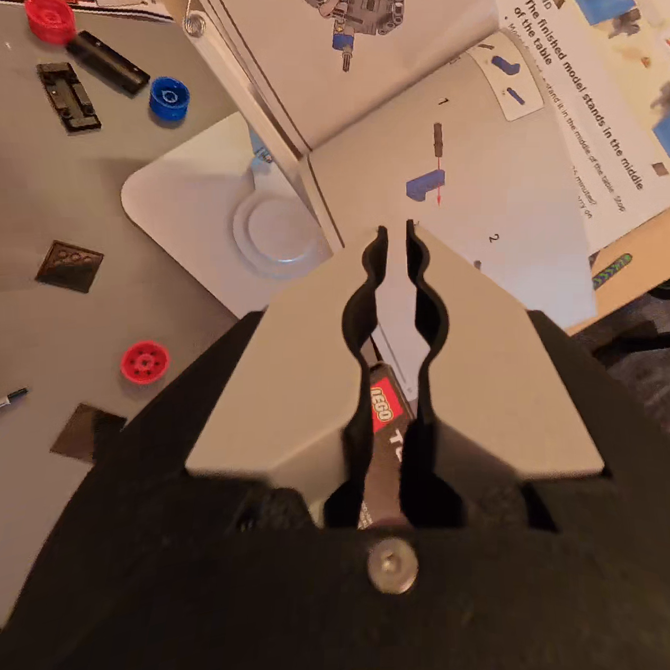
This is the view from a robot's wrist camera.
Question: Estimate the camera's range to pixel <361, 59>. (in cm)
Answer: About 20.3 centimeters from the camera.

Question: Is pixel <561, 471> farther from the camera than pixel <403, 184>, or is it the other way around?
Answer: Pixel <403, 184> is more distant.

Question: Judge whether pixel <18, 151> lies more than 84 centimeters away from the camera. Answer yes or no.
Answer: No

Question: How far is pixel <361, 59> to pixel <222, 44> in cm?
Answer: Straight line: 7.7 centimeters.

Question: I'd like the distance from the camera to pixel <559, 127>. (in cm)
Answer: The camera is 19.4 centimeters from pixel <559, 127>.

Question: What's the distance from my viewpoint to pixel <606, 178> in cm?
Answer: Pixel <606, 178> sits about 20.9 centimeters away.

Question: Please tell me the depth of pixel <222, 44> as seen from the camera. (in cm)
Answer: 21.9 centimeters or so.

